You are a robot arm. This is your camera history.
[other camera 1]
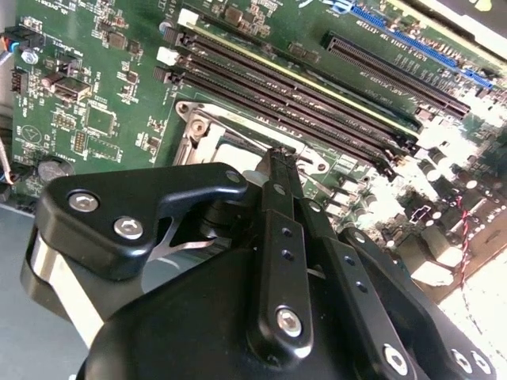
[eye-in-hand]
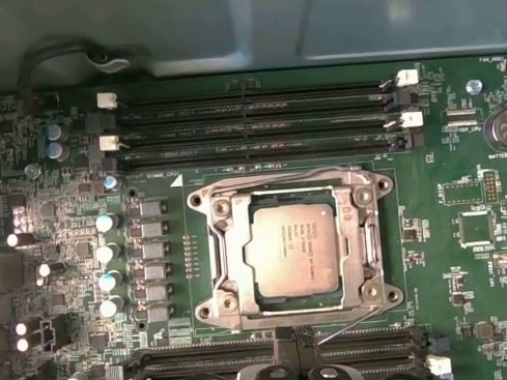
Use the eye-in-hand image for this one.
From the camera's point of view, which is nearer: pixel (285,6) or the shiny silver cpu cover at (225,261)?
Pixel (285,6).
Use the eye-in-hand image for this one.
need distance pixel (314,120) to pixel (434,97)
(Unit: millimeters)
63 millimeters.
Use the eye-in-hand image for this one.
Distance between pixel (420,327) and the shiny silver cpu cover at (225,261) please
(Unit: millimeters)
101 millimeters.
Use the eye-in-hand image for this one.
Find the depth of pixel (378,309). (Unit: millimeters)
200 millimeters.
